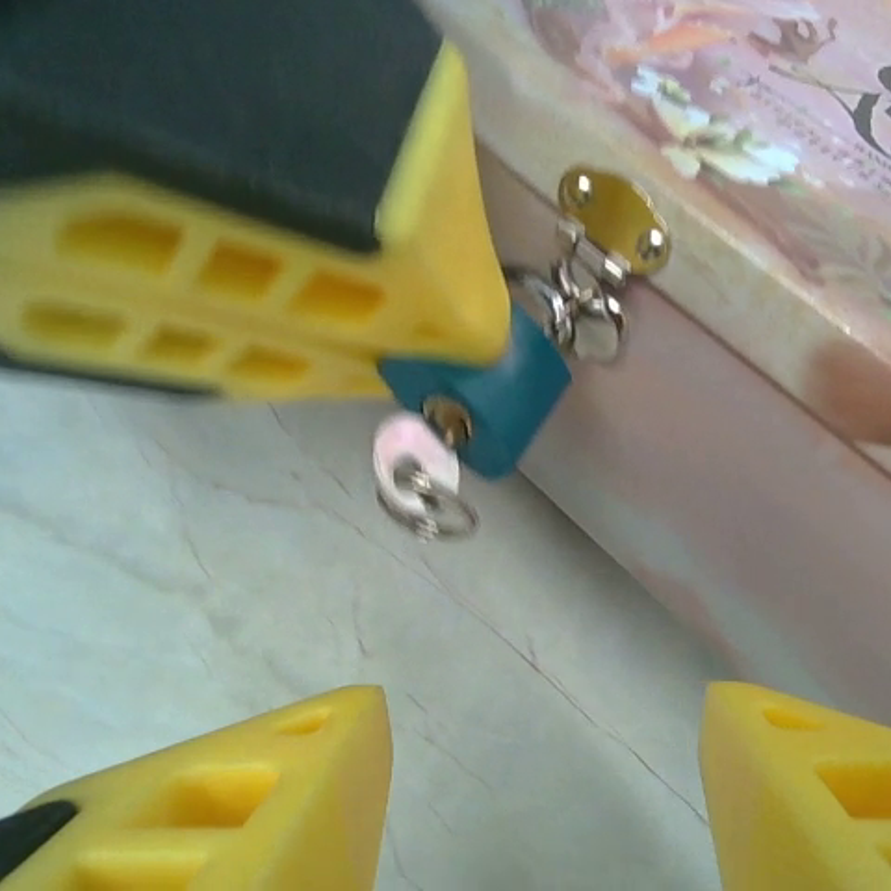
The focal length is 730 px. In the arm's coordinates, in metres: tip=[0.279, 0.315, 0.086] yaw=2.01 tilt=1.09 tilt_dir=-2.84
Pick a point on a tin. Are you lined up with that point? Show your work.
Tin: at (841, 279)
Where the gripper would land if lowered vertically: (461, 815)
Gap right in the image ≈ 0.043 m
Gap up in the image ≈ 0.063 m
Image right, in the arm's axes = (cos(yaw), sin(yaw)) = (cos(2.01), sin(2.01)) = (-0.425, 0.905)
Image up, in the arm's axes = (-sin(yaw), cos(yaw)) = (-0.905, -0.425)
Move = gap right · image right + gap up · image up = 0.043 · (-0.425, 0.905) + 0.063 · (-0.905, -0.425) = (-0.075, 0.012) m
Goal = tip + move = (0.279, 0.315) + (-0.075, 0.012) = (0.204, 0.327) m
Length of the move = √((-0.075)² + 0.012²) = 0.076 m
Lined up (within 0.02 m)? 0.076 ≥ 0.02, so no
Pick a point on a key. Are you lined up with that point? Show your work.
Key: at (407, 464)
Where the gripper would land if lowered vertically: (461, 815)
Gap right in the image ≈ -0.021 m
Gap up in the image ≈ 0.030 m
Image right, in the arm's axes = (cos(yaw), sin(yaw)) = (cos(2.01), sin(2.01)) = (-0.425, 0.905)
Image up, in the arm's axes = (-sin(yaw), cos(yaw)) = (-0.905, -0.425)
Move = gap right · image right + gap up · image up = -0.021 · (-0.425, 0.905) + 0.030 · (-0.905, -0.425) = (-0.018, -0.032) m
Goal = tip + move = (0.279, 0.315) + (-0.018, -0.032) = (0.261, 0.283) m
Length of the move = √((-0.018)² + (-0.032)²) = 0.037 m
Lined up (within 0.02 m)? 0.037 ≥ 0.02, so no
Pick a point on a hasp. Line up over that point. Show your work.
Hasp: at (613, 212)
Where the gripper would land if lowered vertically: (461, 815)
Gap right in the image ≈ 0.008 m
Gap up in the image ≈ 0.077 m
Image right, in the arm's axes = (cos(yaw), sin(yaw)) = (cos(2.01), sin(2.01)) = (-0.425, 0.905)
Image up, in the arm's axes = (-sin(yaw), cos(yaw)) = (-0.905, -0.425)
Move = gap right · image right + gap up · image up = 0.008 · (-0.425, 0.905) + 0.077 · (-0.905, -0.425) = (-0.073, -0.025) m
Goal = tip + move = (0.279, 0.315) + (-0.073, -0.025) = (0.206, 0.290) m
Length of the move = √((-0.073)² + (-0.025)²) = 0.077 m
Already lined up (within 0.02 m)? 0.077 ≥ 0.02, so no
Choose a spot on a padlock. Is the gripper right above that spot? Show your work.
Padlock: at (494, 400)
Where the gripper would land if lowered vertically: (461, 815)
Gap right in the image ≈ -0.010 m, after correcting for the viewing angle (in raw pixels, the point is right of the landing spot)
Gap up in the image ≈ 0.041 m
Image right, in the arm's axes = (cos(yaw), sin(yaw)) = (cos(2.01), sin(2.01)) = (-0.425, 0.905)
Image up, in the arm's axes = (-sin(yaw), cos(yaw)) = (-0.905, -0.425)
Move = gap right · image right + gap up · image up = -0.010 · (-0.425, 0.905) + 0.041 · (-0.905, -0.425) = (-0.033, -0.026) m
Goal = tip + move = (0.279, 0.315) + (-0.033, -0.026) = (0.246, 0.289) m
Length of the move = √((-0.033)² + (-0.026)²) = 0.042 m
Lined up (within 0.02 m)? 0.042 ≥ 0.02, so no
